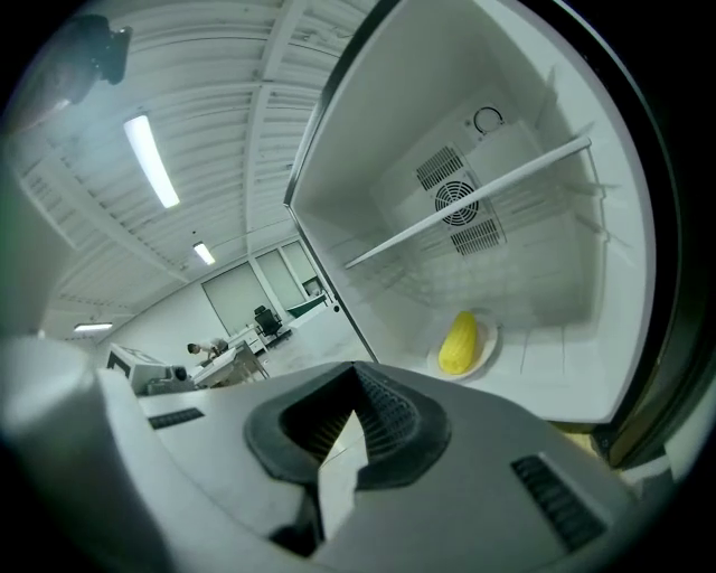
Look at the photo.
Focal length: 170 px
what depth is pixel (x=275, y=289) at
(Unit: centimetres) 449.5
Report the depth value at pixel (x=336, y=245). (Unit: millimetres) 343
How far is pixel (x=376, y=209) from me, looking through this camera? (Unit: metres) 0.406
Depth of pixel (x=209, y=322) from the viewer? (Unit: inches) 141.8
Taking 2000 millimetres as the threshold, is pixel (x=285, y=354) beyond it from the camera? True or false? True
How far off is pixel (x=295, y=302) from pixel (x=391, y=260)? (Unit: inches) 185.9
